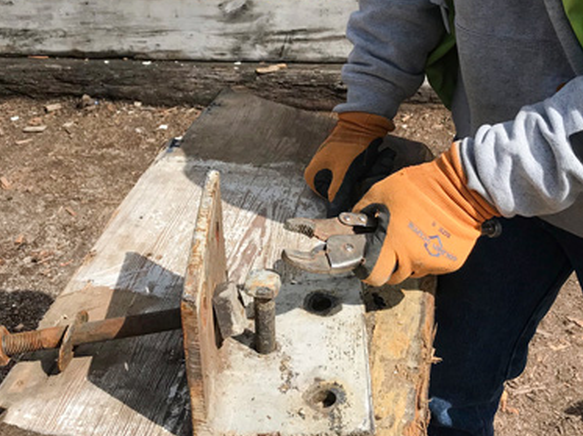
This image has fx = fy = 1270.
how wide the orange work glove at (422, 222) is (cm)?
10.9 centimeters
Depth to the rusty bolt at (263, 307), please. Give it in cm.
111.9 centimeters
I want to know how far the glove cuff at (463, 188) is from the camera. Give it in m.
1.193 meters
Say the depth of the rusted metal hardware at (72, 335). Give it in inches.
45.5 inches
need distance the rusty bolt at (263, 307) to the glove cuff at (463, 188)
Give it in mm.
224 millimeters
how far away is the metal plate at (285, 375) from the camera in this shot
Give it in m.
1.140 meters
